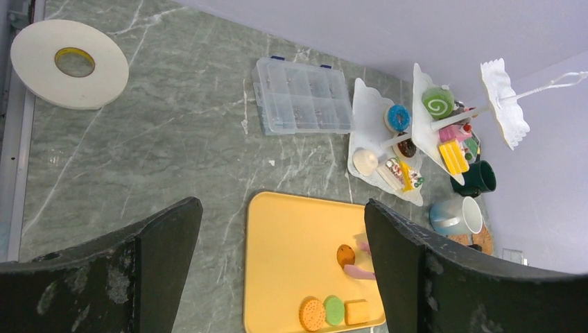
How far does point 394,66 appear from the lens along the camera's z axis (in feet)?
2.56

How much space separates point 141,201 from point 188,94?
0.18 metres

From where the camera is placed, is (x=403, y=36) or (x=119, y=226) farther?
(x=403, y=36)

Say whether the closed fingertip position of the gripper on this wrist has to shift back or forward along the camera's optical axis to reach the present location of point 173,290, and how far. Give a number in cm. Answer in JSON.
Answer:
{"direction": "back", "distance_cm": 3.3}

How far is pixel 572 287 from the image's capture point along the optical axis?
0.04 m

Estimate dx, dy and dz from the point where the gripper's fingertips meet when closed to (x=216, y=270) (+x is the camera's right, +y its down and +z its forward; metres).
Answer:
(-0.102, 0.126, 0.272)

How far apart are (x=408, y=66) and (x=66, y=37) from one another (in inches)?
28.91

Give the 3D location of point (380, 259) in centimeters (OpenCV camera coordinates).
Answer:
(3.5, 3.7, 12.1)

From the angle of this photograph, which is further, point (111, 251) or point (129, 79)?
point (129, 79)

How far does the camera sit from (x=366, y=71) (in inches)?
29.95

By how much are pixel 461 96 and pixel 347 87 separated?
0.54m

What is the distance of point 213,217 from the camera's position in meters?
0.44

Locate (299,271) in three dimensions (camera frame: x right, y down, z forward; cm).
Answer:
(1.0, 17.0, 49.4)

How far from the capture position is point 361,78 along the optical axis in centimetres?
74.0

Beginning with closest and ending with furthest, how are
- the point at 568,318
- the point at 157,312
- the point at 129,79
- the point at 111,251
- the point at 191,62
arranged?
1. the point at 568,318
2. the point at 111,251
3. the point at 157,312
4. the point at 129,79
5. the point at 191,62

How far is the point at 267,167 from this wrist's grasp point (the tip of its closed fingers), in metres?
0.37

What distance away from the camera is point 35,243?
0.32 meters

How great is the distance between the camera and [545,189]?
2.843 ft

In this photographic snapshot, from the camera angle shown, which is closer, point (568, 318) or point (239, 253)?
point (568, 318)

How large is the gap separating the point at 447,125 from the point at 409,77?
1.018 ft

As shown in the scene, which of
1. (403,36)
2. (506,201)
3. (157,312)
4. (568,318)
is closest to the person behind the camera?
(568,318)

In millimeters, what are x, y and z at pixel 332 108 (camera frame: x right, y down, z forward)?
(77, -117, 588)

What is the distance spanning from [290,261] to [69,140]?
13.81 inches

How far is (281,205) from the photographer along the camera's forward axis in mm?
506

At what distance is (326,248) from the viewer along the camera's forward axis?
1.768 ft

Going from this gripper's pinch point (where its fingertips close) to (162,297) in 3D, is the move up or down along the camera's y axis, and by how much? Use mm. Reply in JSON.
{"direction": "down", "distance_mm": 29}

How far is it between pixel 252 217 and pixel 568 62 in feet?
3.25
